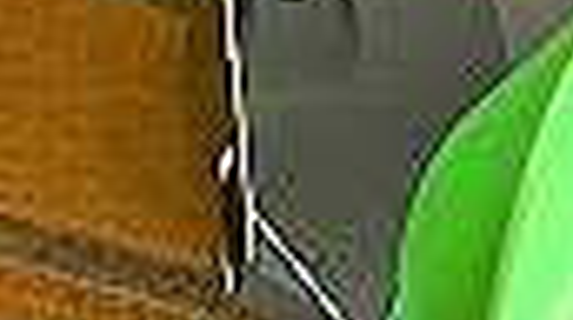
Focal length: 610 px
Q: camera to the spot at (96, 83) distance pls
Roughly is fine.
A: 716 mm
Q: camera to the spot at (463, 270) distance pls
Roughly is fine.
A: 125 mm
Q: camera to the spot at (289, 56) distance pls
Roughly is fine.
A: 463 mm
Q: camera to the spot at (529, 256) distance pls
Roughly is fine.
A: 170 mm
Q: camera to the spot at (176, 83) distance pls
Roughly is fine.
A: 731 mm
